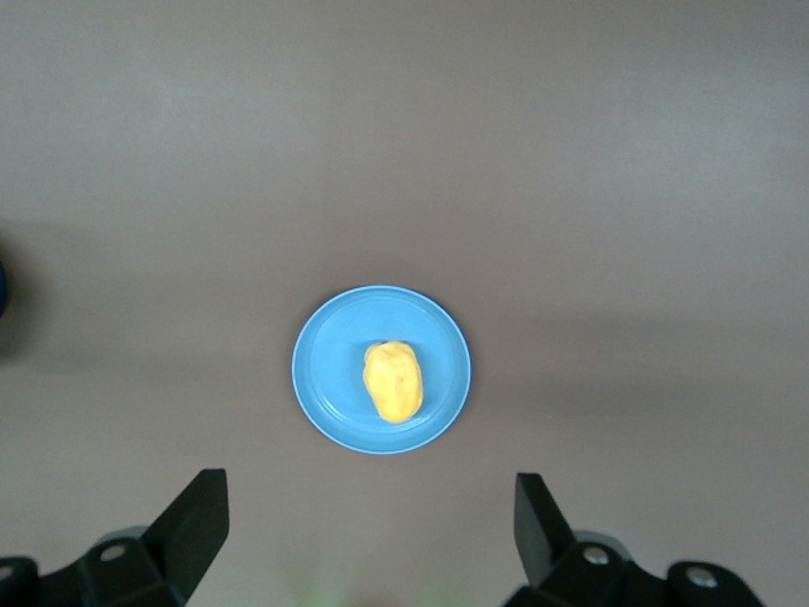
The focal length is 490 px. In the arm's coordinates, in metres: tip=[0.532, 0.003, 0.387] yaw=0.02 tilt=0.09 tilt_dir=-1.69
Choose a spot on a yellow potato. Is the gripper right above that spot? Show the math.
Yellow potato: pixel (392, 373)
Where the gripper would land: (398, 291)
Error right in the picture ≈ -0.007 m
Error up in the picture ≈ -0.079 m
Picture right, in the arm's axes = (cos(yaw), sin(yaw)) = (cos(0.02), sin(0.02)) = (1.000, 0.020)
Picture up, in the arm's axes = (-sin(yaw), cos(yaw)) = (-0.020, 1.000)
Move = error right * picture right + error up * picture up = -0.007 * (1.000, 0.020) + (-0.079) * (-0.020, 1.000) = (-0.005, -0.079) m
New position = tip + move = (0.532, 0.003) + (-0.005, -0.079) = (0.527, -0.076) m
Length of the move = sqrt((-0.005)^2 + (-0.079)^2) = 0.079 m
Lined up (within 0.02 m)? 0.079 >= 0.02, so no
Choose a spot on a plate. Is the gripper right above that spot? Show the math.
Plate: pixel (363, 316)
Where the gripper would land: (398, 291)
Error right in the picture ≈ -0.040 m
Error up in the picture ≈ -0.029 m
Picture right, in the arm's axes = (cos(yaw), sin(yaw)) = (cos(0.02), sin(0.02)) = (1.000, 0.020)
Picture up, in the arm's axes = (-sin(yaw), cos(yaw)) = (-0.020, 1.000)
Move = error right * picture right + error up * picture up = -0.040 * (1.000, 0.020) + (-0.029) * (-0.020, 1.000) = (-0.039, -0.030) m
New position = tip + move = (0.532, 0.003) + (-0.039, -0.030) = (0.493, -0.027) m
Length of the move = sqrt((-0.039)^2 + (-0.030)^2) = 0.049 m
Lined up (within 0.02 m)? 0.049 >= 0.02, so no
